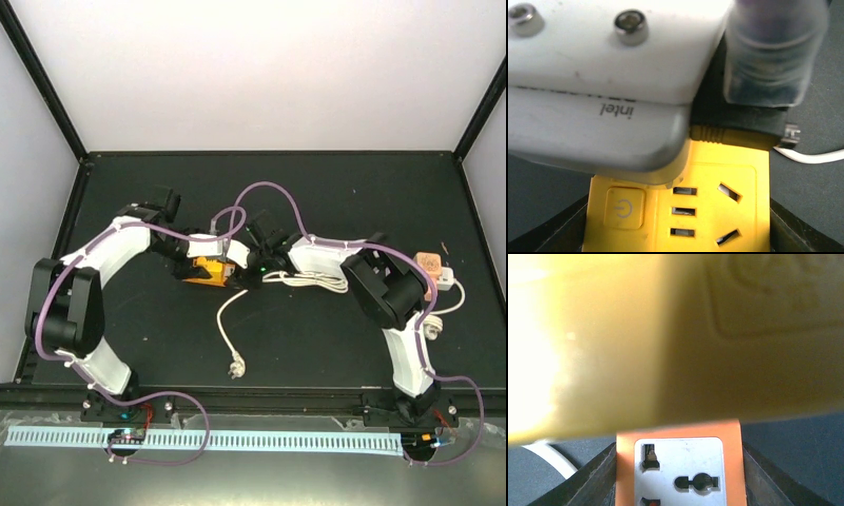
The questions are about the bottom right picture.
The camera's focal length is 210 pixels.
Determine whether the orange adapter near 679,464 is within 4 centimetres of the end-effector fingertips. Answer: Yep.
